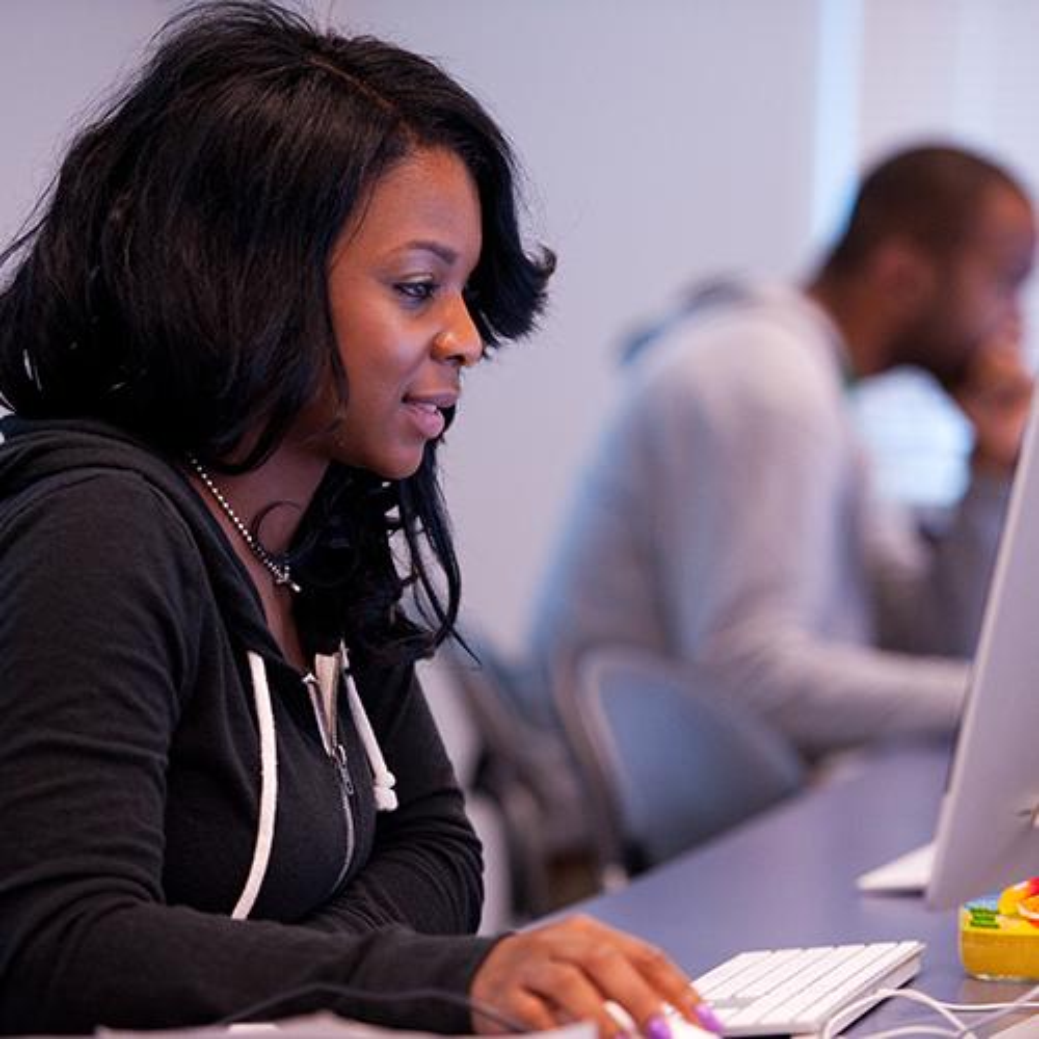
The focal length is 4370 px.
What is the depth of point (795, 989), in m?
2.454
